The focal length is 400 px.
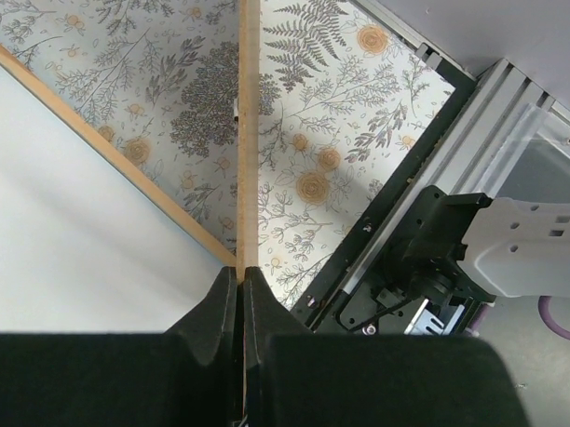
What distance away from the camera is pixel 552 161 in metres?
0.544

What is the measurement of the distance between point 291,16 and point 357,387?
0.543 m

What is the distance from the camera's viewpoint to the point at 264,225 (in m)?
0.447

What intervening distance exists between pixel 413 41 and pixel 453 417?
1.999 ft

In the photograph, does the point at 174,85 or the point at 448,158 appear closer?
the point at 174,85

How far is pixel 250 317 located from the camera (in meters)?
0.092

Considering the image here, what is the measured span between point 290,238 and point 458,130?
0.852 ft

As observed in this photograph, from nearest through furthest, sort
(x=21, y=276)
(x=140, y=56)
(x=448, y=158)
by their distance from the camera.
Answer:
(x=21, y=276)
(x=140, y=56)
(x=448, y=158)

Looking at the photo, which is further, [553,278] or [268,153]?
[268,153]

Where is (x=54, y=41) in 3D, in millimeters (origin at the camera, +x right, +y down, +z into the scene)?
(-264, -198, 436)

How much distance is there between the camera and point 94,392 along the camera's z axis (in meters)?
0.029

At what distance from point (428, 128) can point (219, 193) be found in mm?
281

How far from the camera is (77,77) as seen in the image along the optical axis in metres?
0.434

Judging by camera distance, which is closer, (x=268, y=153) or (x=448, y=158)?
(x=268, y=153)

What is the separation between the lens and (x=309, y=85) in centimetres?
49.4

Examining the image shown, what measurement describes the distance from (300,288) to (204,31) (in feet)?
1.068

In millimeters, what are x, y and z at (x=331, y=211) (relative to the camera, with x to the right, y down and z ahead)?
(52, -2, 467)

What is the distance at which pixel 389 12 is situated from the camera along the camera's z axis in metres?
0.568

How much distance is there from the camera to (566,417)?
47.7 cm

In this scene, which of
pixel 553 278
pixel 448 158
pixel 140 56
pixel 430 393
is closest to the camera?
pixel 430 393

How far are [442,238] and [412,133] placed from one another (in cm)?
21.1

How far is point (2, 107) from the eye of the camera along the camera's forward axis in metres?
0.409

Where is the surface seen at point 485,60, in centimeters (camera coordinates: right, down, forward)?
(27.4, -21.0, 57.6)
